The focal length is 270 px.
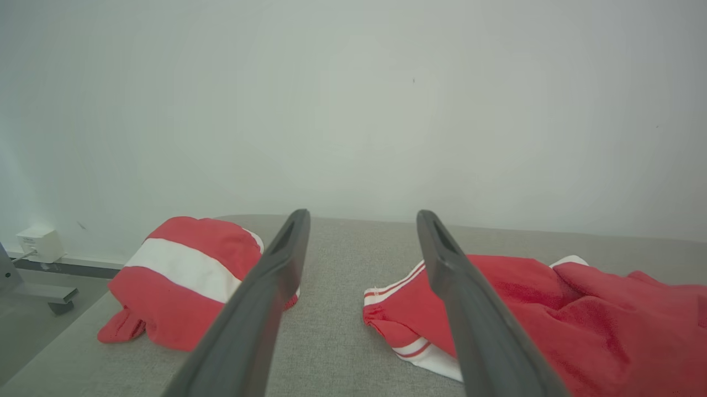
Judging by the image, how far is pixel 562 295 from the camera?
266 mm

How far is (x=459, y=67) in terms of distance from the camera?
1.769 ft

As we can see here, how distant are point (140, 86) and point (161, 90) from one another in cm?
4.9

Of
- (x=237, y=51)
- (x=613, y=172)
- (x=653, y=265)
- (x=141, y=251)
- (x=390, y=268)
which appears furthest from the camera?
(x=613, y=172)

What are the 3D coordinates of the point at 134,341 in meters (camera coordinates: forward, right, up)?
(0.246, -0.213, -0.126)

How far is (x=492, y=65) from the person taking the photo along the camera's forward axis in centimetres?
53.5

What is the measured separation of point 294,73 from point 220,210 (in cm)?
38.2

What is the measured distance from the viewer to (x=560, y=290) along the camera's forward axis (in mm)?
269

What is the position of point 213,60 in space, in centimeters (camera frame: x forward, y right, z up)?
(54.6, -29.8, 31.4)

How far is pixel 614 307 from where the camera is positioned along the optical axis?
206 mm

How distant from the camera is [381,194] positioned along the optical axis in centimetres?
64.9

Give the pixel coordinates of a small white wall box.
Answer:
(38, 243)

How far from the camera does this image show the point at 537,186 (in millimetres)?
630

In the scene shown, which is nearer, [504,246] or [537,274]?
[537,274]

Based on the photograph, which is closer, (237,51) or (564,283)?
(564,283)

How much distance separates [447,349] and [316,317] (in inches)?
5.01

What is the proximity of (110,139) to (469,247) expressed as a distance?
822 mm

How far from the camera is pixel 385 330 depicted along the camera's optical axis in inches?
8.97
